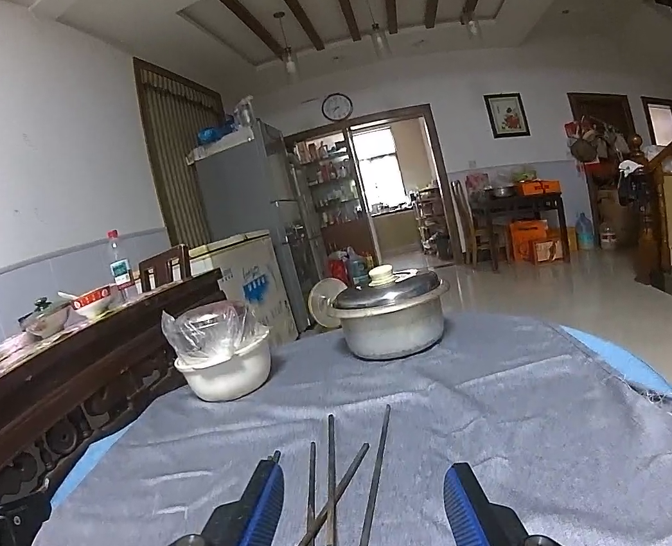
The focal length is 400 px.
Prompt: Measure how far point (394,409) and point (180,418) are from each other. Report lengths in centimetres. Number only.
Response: 37.4

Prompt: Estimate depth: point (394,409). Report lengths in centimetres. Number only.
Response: 47.0

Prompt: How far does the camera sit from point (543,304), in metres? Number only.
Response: 2.534

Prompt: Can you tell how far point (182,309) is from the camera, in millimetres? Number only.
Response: 951

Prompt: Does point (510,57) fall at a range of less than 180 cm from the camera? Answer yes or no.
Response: No.

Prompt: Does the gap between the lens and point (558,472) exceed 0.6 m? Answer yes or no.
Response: No.

